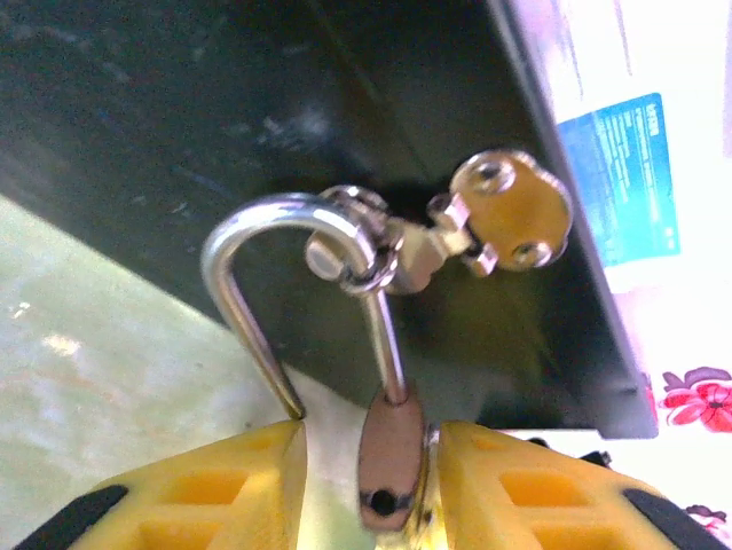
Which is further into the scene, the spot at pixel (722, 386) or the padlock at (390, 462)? the spot at pixel (722, 386)
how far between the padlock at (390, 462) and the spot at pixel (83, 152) about 7.2 centimetres
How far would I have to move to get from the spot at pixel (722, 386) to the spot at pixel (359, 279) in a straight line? about 68.6 centimetres
